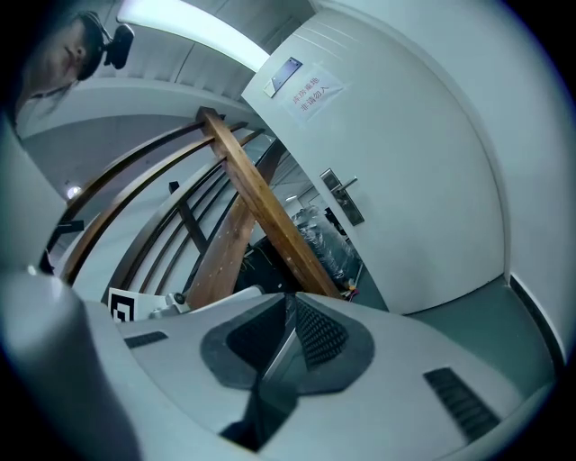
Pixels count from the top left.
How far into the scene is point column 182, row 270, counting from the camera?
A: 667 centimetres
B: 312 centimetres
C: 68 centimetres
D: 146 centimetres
D
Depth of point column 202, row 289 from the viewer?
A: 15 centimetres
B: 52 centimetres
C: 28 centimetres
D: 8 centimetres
B
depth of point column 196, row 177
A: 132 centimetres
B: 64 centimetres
B
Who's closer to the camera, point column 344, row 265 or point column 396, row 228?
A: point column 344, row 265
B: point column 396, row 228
B
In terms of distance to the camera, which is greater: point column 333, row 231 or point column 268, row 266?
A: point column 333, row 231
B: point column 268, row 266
A
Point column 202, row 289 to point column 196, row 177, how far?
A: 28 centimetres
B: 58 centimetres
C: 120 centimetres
B
